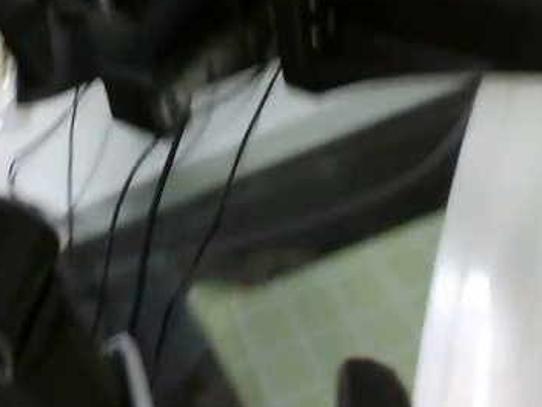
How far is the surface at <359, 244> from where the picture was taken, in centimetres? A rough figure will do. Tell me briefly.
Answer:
Depth: 77 cm.
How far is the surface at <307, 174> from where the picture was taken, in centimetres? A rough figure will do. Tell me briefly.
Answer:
Depth: 81 cm.
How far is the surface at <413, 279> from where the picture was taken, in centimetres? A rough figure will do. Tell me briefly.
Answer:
Depth: 73 cm.
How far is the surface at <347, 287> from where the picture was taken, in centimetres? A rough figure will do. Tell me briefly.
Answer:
Depth: 74 cm.
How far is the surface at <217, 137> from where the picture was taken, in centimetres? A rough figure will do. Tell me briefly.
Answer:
Depth: 79 cm.
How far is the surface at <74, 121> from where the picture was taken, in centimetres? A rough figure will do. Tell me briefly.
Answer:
Depth: 86 cm.
